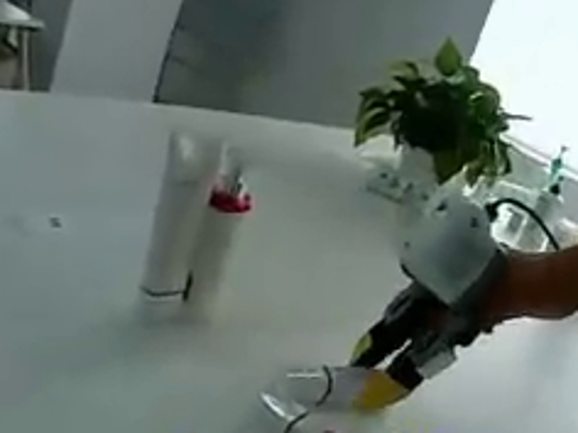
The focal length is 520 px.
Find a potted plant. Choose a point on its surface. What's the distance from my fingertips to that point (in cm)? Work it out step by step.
Where the fingertips would meet: pixel (280, 406), depth: about 12.4 cm
Potted plant: pixel (439, 111), depth: about 108.2 cm
Ahead = object depth - fingertip depth = 108.2 - 12.4 = 95.8 cm
Right of the fingertips: about 32.7 cm
Down from the fingertips: about -25.9 cm
Total distance = sqrt(ahead^2 + right^2 + down^2) = sqrt(95.8^2 + 32.7^2 + (-25.9)^2) = 104.5 cm
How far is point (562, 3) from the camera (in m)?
2.213
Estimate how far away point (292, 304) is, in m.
0.579
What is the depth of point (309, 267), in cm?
68.4
